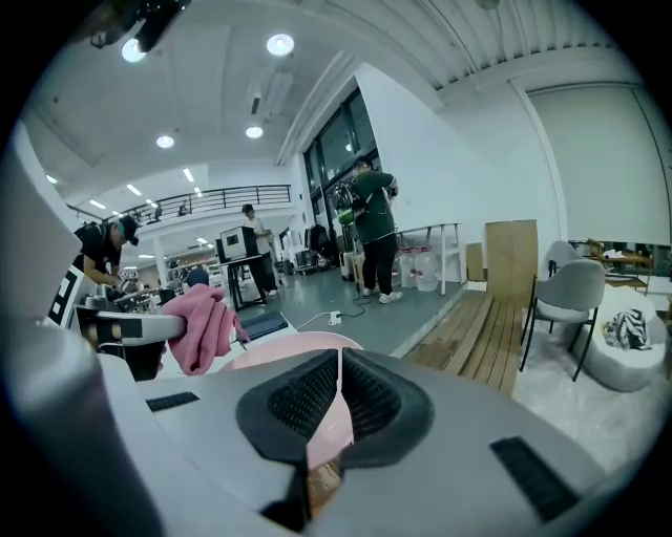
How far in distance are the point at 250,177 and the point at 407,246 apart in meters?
5.846

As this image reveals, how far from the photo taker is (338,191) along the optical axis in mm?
1566

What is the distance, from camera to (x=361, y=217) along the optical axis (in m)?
1.585

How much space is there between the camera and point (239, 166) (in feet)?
15.058

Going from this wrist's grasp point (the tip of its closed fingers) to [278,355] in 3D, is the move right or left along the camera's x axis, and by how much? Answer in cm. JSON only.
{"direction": "left", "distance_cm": 12.0}

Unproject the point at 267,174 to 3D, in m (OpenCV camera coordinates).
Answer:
(-2.760, -3.679, 5.167)

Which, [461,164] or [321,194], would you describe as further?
[321,194]

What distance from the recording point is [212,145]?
3597 mm

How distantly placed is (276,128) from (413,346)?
6.617 metres

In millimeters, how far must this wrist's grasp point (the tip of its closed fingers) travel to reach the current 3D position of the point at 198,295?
198

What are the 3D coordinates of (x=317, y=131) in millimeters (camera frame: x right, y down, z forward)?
(-724, -4427, 4050)

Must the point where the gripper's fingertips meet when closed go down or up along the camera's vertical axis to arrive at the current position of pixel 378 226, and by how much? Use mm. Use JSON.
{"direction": "up", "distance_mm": 517}

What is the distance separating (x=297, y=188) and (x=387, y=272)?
203.34 inches

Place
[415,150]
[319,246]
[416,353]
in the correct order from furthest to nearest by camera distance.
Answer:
[319,246], [415,150], [416,353]

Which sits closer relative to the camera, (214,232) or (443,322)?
(443,322)

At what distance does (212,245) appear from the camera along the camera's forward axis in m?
4.728

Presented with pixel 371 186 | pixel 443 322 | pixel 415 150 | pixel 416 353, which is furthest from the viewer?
pixel 415 150

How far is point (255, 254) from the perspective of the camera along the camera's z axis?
7.439 feet

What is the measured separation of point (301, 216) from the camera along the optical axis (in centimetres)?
543.9

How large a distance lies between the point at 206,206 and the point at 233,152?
7.066 feet

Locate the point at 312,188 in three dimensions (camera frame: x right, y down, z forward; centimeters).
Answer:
(-98.0, -291.6, 513.1)

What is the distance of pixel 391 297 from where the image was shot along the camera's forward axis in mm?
1662

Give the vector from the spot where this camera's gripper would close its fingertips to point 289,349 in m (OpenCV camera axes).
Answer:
(-0.099, 0.107, 0.196)

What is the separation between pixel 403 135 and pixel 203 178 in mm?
6091

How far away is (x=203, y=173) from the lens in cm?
394.2

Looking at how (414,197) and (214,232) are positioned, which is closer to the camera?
(414,197)

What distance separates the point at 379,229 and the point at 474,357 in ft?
4.425
